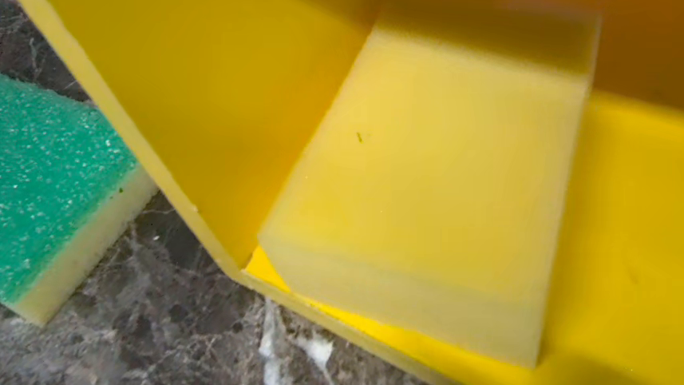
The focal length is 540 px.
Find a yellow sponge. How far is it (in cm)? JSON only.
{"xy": [413, 220], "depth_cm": 13.1}
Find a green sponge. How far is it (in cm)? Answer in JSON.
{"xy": [4, 180], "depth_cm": 19.2}
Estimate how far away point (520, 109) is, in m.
0.147
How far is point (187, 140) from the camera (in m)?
0.132
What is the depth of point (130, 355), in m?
0.164
